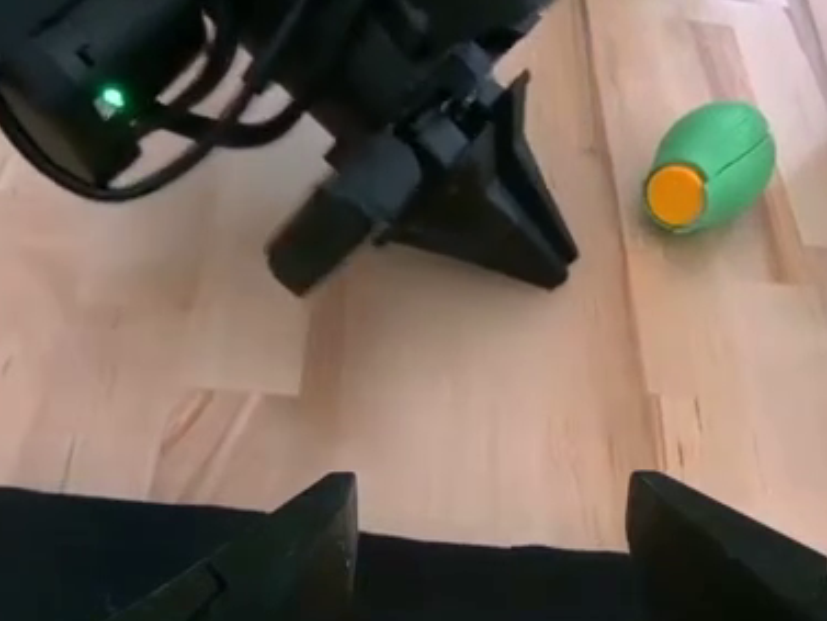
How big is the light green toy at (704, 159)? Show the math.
Real size ~ 5.1 cm
Edge pixels: (690, 115), (725, 221)
Apparent size = sqrt((725 - 690)**2 + (221 - 115)**2) = 112 px
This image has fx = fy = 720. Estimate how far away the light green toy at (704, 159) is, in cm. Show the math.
Depth = focal length * real size / apparent size = 720 * 5.1 / 112 = 32.8 cm
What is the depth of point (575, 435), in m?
0.276
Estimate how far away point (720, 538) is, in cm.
8.1
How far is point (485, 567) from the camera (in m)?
0.233
